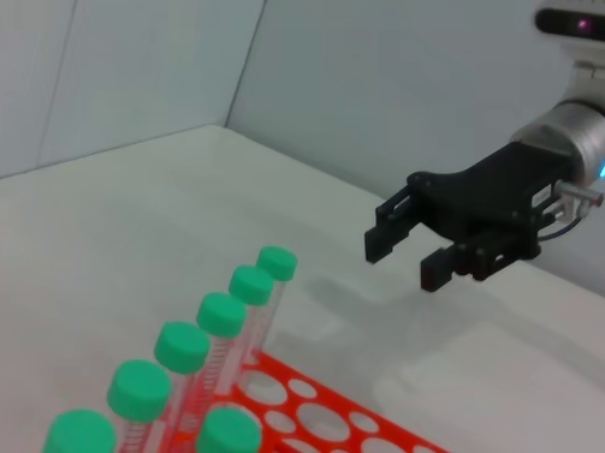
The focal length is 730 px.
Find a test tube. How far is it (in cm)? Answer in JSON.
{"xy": [140, 389], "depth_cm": 25.7}
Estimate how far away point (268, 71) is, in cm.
98.9
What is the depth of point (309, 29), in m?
0.953
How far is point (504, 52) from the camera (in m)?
0.856
